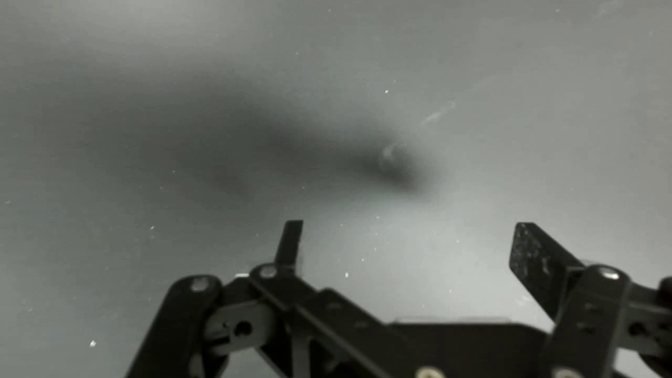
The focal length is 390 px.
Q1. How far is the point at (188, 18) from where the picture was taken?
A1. 7.4 inches

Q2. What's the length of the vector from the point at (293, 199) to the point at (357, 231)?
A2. 1.6 inches

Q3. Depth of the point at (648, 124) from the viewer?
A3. 9.2 inches

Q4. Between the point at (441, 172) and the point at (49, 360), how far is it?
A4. 9.5 inches

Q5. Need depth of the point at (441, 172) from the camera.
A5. 8.7 inches

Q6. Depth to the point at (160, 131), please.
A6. 7.8 inches

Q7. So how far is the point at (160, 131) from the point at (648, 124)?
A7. 11.1 inches

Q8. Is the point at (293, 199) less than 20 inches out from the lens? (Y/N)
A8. Y

